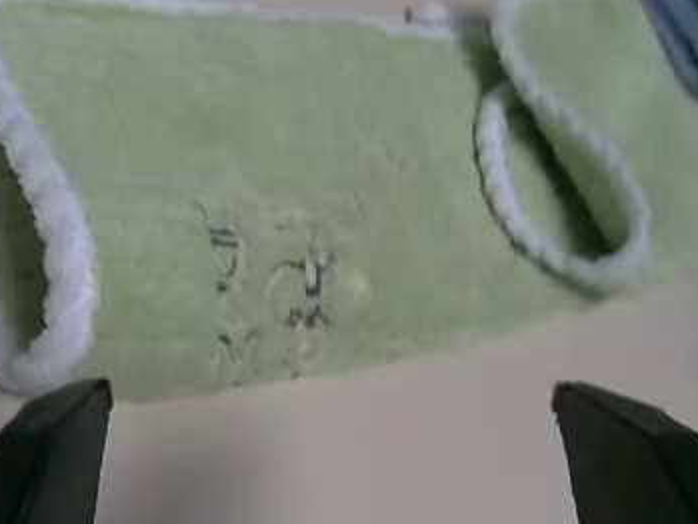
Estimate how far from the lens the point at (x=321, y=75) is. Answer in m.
Approximately 0.25 meters.
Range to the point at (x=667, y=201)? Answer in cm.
Approximately 34 centimeters.
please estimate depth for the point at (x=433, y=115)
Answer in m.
Approximately 0.29 meters.
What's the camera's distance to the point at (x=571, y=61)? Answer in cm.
Approximately 34 centimeters.
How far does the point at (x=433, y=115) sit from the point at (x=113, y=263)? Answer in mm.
Approximately 162 millimeters.
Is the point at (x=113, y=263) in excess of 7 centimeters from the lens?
Yes.
